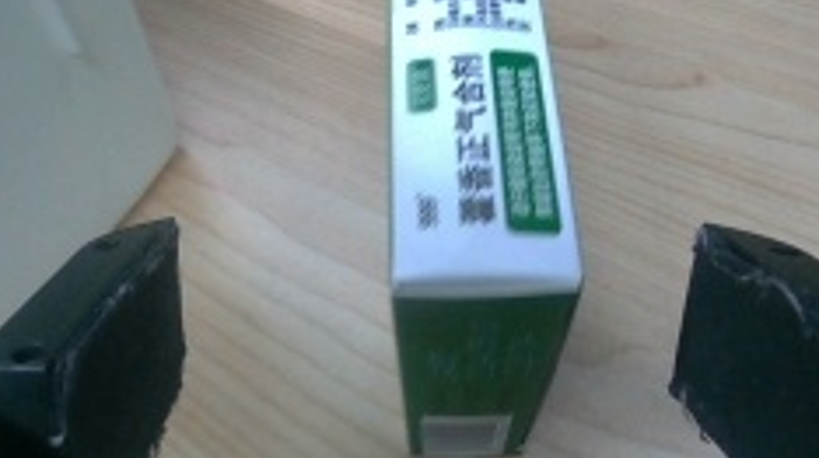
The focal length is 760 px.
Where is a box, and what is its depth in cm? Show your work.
Location: (488, 267)
Endpoints: (395, 136), (563, 135)
Apparent span = √((563 - 395)² + (136 - 135)²) = 168 px
True span ≈ 2.6 cm
Distance = focal length · true span / apparent span = 760 · 2.6 / 168 = 11.8 cm
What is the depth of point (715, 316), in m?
0.093
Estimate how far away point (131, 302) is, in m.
0.083
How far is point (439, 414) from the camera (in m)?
0.156
